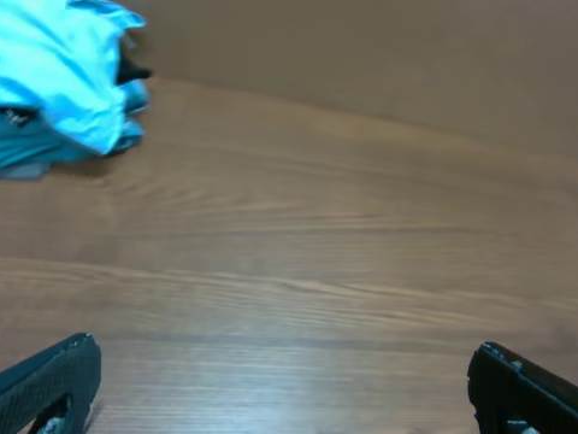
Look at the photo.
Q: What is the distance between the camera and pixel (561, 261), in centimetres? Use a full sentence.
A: Measured from the camera, pixel (561, 261) is 62.5 centimetres away.
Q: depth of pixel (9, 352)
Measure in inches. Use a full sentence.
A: In camera coordinates, pixel (9, 352) has a depth of 13.2 inches.
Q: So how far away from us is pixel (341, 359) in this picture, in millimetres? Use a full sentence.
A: Relative to the camera, pixel (341, 359) sits at a depth of 416 millimetres.
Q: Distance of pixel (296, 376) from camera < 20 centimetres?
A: no
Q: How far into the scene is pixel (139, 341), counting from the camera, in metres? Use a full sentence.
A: From the viewpoint of this photo, pixel (139, 341) is 0.371 metres away.
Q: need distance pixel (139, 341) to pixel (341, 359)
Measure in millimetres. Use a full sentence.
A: Pixel (139, 341) and pixel (341, 359) sit about 207 millimetres from each other.
